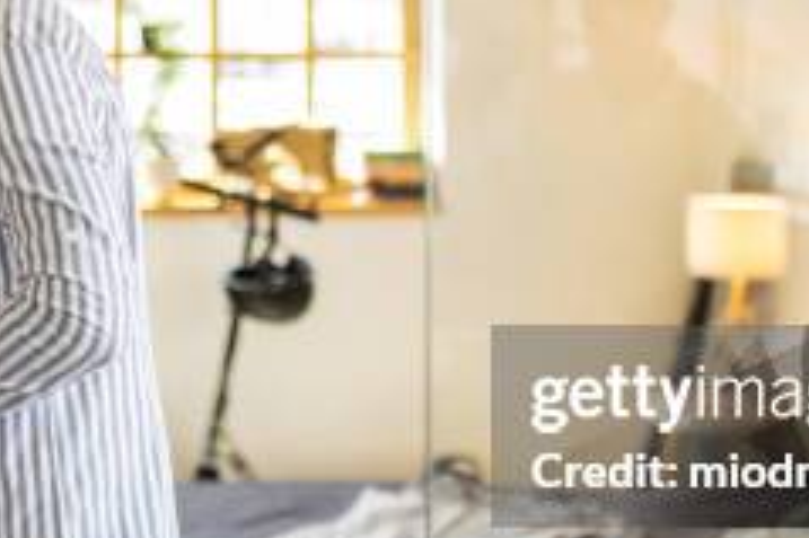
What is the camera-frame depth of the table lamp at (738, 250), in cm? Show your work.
Opposite edges: (738, 192), (738, 324)
Real span parallel to the image plane ≈ 14.3 cm
Span in pixels = 324 - 192 = 132 px
Focal length ≈ 2330 px
Distance from the camera = focal length · real span / span in pixels = 2330 · 14.3 / 132 = 252.4 cm
